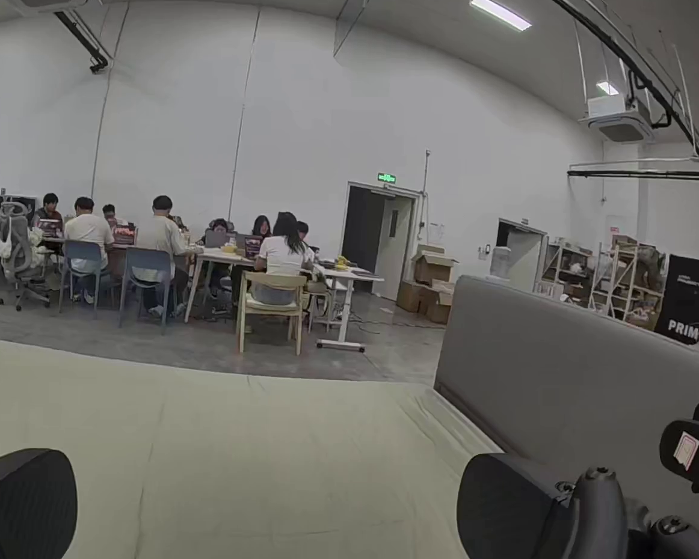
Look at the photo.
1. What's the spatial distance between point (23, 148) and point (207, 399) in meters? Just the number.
6.89
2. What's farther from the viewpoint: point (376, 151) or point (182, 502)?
point (376, 151)
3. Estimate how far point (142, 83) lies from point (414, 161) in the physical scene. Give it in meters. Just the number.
5.36
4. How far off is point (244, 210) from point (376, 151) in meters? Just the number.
2.74
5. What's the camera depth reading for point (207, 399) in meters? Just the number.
1.01
